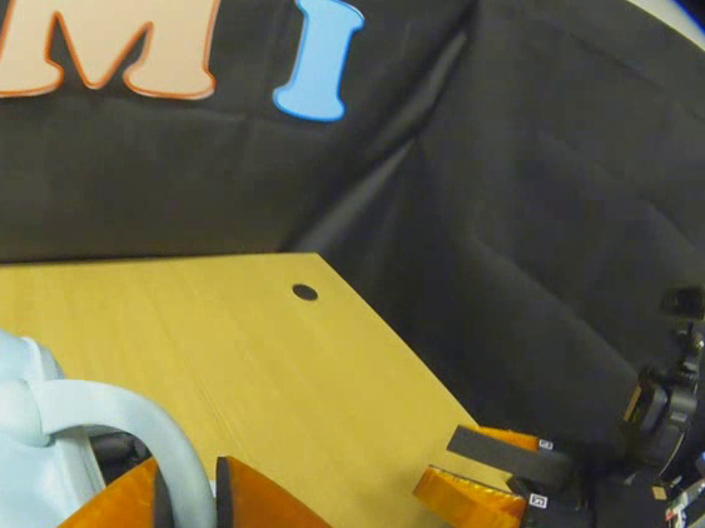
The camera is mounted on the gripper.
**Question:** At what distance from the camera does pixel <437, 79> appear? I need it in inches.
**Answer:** 32.6 in

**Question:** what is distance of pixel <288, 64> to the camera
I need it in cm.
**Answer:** 60.1 cm

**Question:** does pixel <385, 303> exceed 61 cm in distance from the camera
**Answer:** yes

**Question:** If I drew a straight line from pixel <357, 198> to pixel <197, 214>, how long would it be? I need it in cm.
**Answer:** 36.6 cm

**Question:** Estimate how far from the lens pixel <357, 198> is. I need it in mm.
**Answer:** 888 mm

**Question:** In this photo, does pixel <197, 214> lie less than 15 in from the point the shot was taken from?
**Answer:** no

